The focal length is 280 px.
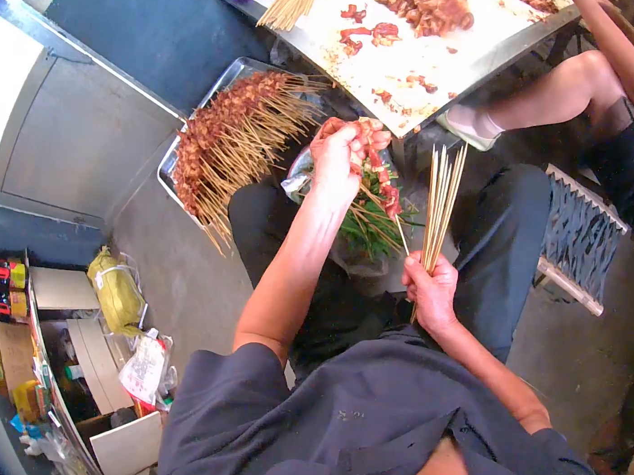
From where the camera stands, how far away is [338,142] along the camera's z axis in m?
0.330

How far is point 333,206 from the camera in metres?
0.347

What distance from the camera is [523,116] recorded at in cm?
46.2

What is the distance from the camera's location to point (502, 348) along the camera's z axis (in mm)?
352

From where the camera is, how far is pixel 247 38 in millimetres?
783

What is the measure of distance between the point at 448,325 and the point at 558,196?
1.410 ft

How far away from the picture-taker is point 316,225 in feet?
1.136

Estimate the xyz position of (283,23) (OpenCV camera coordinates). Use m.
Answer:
(-0.084, -0.427, 0.435)

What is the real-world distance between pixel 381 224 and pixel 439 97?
297mm

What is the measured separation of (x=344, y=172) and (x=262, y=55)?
2.622ft

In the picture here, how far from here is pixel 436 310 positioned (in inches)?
13.62

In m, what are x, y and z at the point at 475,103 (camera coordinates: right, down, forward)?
(0.395, -0.346, 0.561)

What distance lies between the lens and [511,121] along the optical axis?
0.502m

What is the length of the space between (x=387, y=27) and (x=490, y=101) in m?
0.348

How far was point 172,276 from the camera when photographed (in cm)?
110.3

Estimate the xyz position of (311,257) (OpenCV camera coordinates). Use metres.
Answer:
(-0.007, 0.025, 0.356)
